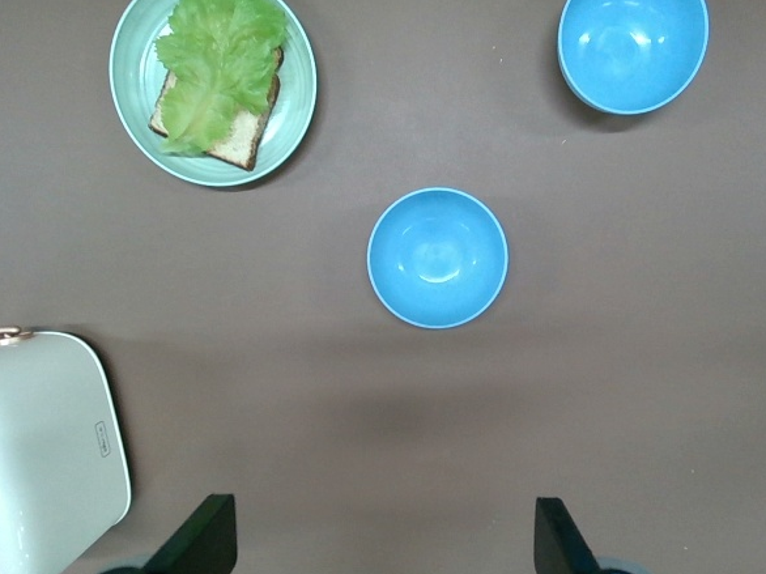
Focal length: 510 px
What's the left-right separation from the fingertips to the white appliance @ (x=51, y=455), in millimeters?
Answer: From here, 325 millimeters to the left.
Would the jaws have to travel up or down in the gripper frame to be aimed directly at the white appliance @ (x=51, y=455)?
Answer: It's down.
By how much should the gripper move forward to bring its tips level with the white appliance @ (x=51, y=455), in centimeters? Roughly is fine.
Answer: Roughly 28 centimeters ahead of the tips.
